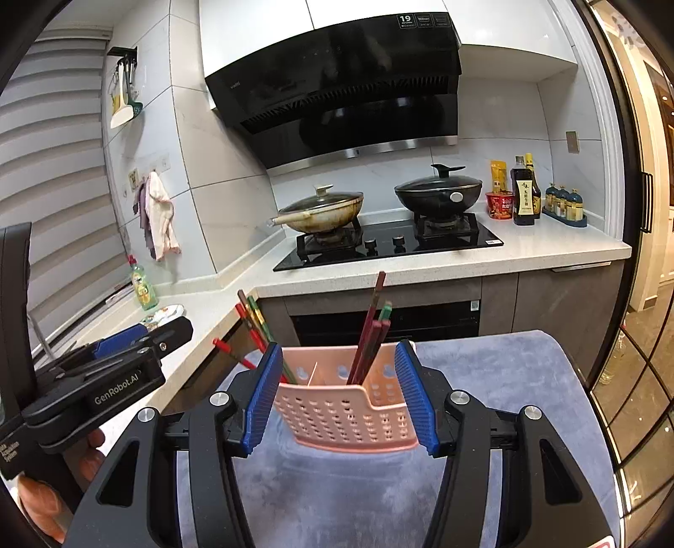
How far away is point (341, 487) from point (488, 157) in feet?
4.226

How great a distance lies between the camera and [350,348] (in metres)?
0.300

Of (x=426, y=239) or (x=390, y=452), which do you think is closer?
(x=390, y=452)

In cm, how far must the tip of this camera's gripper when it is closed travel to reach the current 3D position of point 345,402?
16.1

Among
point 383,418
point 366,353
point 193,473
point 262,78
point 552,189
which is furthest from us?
point 552,189

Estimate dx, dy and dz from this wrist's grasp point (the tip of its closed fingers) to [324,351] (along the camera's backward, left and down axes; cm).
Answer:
(-18.4, 1.8, 4.7)

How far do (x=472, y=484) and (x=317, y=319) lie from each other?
0.774 metres

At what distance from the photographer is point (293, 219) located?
756 millimetres

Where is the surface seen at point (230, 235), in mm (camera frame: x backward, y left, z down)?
(-901, 403, -178)

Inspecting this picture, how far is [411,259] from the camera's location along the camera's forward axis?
724 millimetres

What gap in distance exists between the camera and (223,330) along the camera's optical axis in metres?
0.626

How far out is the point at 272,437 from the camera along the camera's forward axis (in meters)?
0.352

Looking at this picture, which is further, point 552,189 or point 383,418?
point 552,189

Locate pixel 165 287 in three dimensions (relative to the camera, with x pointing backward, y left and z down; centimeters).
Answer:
(-89.2, 70.3, 1.5)

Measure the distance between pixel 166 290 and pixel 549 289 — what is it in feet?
4.500

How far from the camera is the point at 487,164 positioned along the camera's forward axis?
0.972 meters

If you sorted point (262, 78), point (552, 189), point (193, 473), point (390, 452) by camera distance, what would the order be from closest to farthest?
point (193, 473)
point (390, 452)
point (262, 78)
point (552, 189)

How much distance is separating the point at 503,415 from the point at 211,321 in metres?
0.682

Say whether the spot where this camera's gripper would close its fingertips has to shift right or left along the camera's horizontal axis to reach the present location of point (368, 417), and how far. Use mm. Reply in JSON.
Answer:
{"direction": "right", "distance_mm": 33}

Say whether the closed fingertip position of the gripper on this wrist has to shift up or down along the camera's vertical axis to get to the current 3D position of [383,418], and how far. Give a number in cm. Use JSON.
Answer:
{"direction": "down", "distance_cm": 11.5}

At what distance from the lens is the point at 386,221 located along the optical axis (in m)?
1.192

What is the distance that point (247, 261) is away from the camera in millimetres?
972

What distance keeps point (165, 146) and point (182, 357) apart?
26.81 inches

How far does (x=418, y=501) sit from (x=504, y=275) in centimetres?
61.5

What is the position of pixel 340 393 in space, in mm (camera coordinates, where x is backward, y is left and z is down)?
(-250, -2, 112)

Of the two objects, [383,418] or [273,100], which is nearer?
[383,418]

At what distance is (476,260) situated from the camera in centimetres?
62.4
